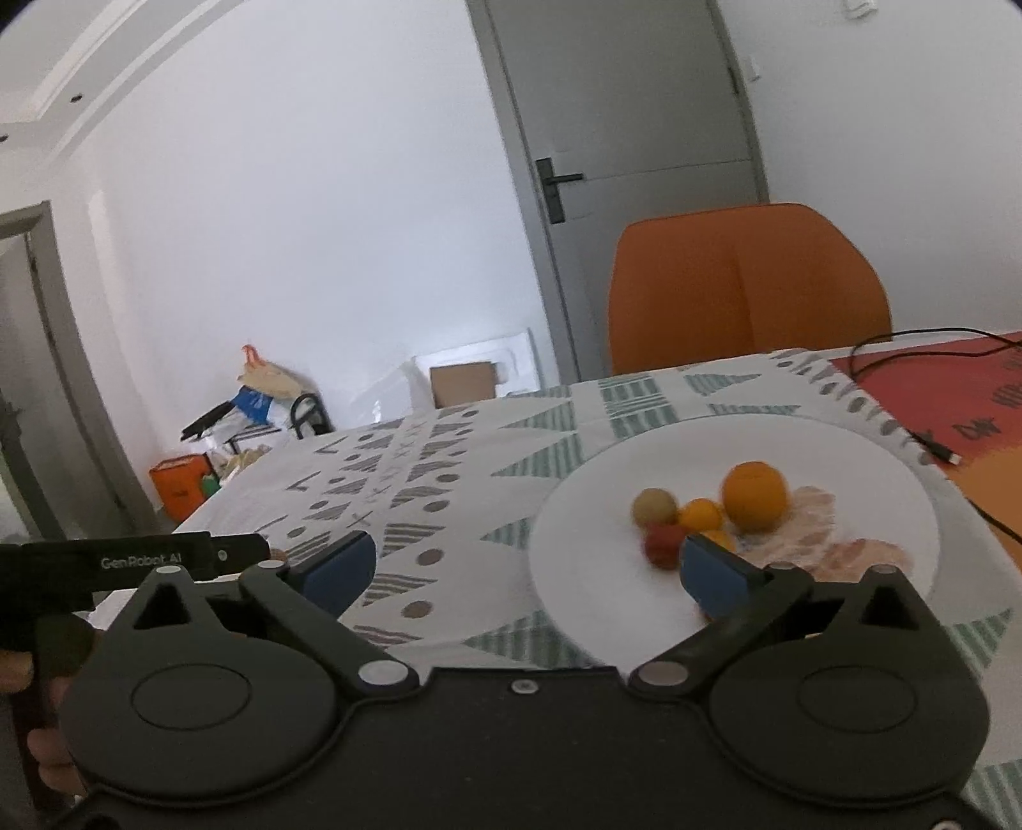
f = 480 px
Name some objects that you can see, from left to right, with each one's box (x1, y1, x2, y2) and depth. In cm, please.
1. orange box: [149, 455, 213, 522], 201.6 cm
2. cardboard box: [430, 362, 497, 409], 178.5 cm
3. grey door: [487, 0, 759, 378], 134.2 cm
4. white round plate: [528, 414, 940, 673], 22.8 cm
5. orange chair: [609, 204, 891, 374], 69.1 cm
6. orange fruit: [631, 489, 678, 528], 25.5 cm
7. red fruit: [643, 525, 689, 570], 22.7 cm
8. orange fruit: [678, 498, 724, 533], 23.5 cm
9. orange fruit: [721, 461, 789, 533], 22.8 cm
10. raw meat slice: [741, 487, 835, 570], 20.0 cm
11. raw meat slice: [807, 539, 913, 582], 16.9 cm

